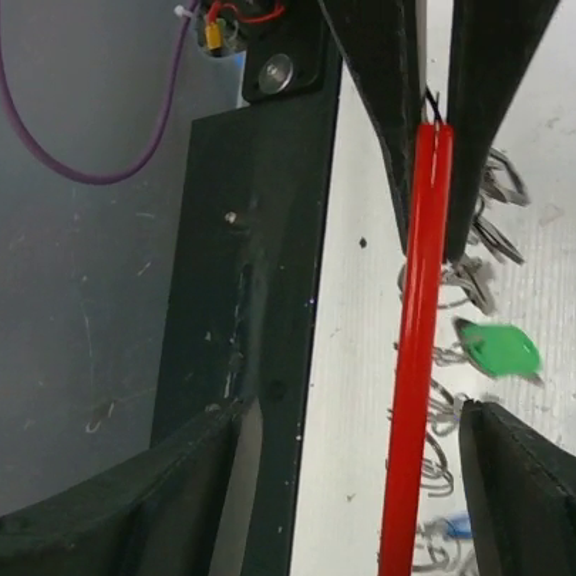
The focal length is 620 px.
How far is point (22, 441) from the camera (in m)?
0.529
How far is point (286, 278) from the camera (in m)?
0.412
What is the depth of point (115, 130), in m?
0.537
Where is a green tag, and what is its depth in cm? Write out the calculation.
Position in the image: (501, 352)
Endpoints: (462, 345), (539, 356)
Size in pixels = √((539 − 462)² + (356 − 345)²) = 78 px
Actual size ≈ 4.2 cm
Distance = focal length × actual size / size in pixels = 620 × 4.2 / 78 = 33.4 cm
